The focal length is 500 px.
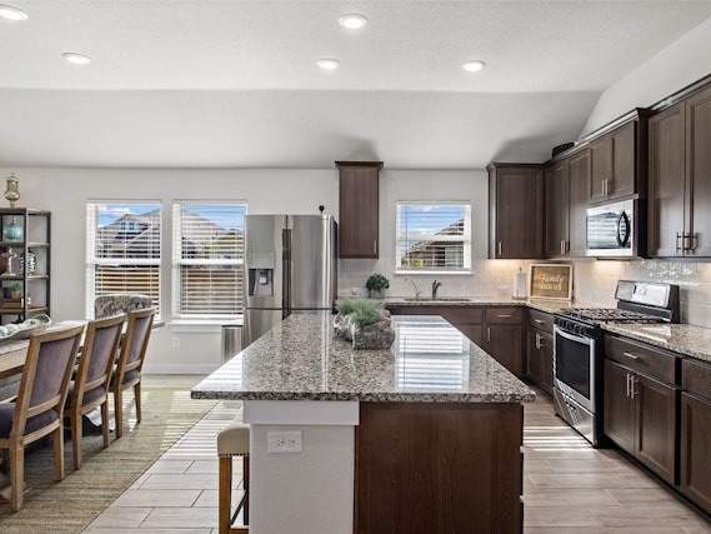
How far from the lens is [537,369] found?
4.88m

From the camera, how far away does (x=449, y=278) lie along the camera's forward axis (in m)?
5.85

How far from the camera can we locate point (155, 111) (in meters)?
4.97

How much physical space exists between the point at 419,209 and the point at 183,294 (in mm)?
2963

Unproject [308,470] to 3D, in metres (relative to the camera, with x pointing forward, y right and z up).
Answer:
(1.71, -0.16, -0.69)

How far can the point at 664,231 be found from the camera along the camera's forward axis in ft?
10.9

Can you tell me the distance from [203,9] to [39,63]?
185 centimetres

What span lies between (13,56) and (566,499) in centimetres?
493

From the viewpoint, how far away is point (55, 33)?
349 centimetres

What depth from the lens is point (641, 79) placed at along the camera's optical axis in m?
3.95

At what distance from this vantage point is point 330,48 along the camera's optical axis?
366 centimetres

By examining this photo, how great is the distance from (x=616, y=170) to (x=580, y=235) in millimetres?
849

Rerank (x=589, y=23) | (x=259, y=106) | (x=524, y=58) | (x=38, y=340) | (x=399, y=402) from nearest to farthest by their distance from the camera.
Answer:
(x=399, y=402), (x=38, y=340), (x=589, y=23), (x=524, y=58), (x=259, y=106)

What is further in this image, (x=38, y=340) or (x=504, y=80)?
(x=504, y=80)

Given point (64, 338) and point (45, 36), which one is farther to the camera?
point (45, 36)

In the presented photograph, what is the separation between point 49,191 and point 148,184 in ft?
3.72

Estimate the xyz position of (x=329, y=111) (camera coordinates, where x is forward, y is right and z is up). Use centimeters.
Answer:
(492, -25, 152)

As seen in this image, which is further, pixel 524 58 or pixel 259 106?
pixel 259 106

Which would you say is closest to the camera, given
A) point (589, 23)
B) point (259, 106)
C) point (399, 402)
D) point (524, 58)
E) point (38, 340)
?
point (399, 402)

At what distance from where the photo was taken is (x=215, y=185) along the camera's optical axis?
19.4 ft

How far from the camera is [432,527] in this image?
66.9 inches

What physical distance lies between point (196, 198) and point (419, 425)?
489 centimetres

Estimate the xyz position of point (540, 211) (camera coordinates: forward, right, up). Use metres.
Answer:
(5.43, 2.03, 0.60)
